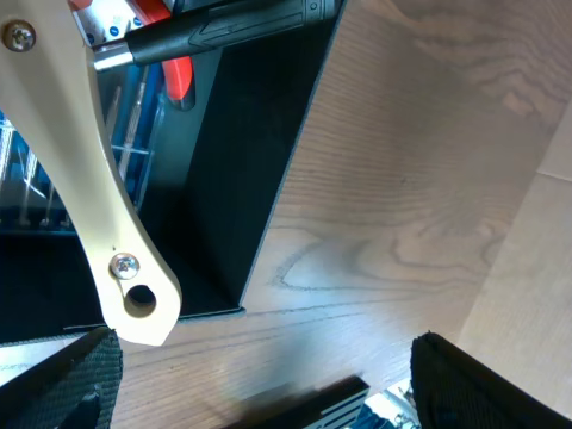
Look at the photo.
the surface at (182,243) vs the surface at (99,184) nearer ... the surface at (99,184)
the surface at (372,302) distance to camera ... 466 mm
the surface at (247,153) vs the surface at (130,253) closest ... the surface at (130,253)
